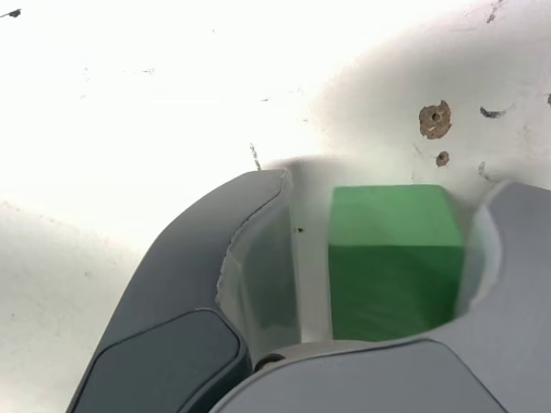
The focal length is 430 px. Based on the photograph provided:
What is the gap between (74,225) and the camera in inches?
7.35

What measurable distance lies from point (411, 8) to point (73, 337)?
0.217 meters

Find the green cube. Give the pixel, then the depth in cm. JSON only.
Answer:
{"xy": [393, 260], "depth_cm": 12.3}

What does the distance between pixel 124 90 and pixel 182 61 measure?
25 mm

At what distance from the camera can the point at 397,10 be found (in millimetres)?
128

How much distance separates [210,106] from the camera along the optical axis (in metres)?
0.151

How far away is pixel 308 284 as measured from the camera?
183mm

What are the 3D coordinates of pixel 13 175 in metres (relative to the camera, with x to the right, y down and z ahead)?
(-0.109, -0.013, 0.179)

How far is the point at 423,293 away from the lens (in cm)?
12.5

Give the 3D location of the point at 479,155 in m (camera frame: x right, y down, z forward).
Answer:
(0.070, -0.018, 0.145)

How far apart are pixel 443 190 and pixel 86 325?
0.182 meters

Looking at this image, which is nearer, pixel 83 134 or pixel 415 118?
pixel 415 118

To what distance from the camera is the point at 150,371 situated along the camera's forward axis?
0.067 m

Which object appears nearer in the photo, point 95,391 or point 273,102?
point 95,391

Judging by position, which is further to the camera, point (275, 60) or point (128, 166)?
point (128, 166)

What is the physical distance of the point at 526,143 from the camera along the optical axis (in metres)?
0.140

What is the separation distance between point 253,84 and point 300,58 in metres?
0.018

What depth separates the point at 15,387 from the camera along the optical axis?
0.254 m
